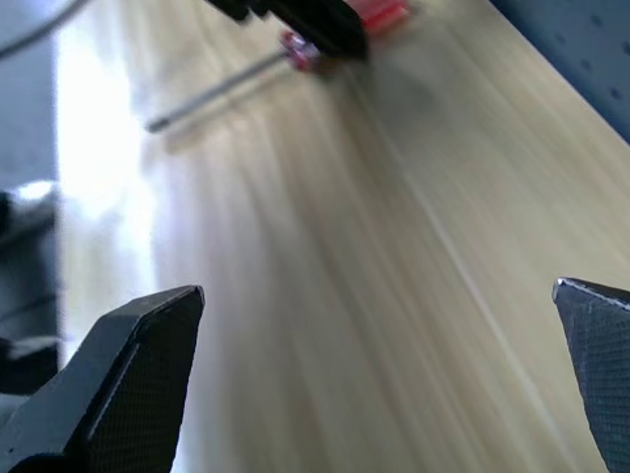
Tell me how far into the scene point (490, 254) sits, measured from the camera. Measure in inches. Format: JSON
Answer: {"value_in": 8.6}
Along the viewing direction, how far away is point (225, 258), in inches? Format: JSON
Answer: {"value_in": 10.0}
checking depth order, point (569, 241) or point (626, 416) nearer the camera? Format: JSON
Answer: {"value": "point (626, 416)"}
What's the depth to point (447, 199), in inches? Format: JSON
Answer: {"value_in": 9.4}
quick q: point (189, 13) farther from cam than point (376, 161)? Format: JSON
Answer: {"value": true}
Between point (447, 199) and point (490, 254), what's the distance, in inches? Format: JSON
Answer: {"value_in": 1.4}
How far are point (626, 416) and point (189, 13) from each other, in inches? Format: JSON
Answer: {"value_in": 15.4}
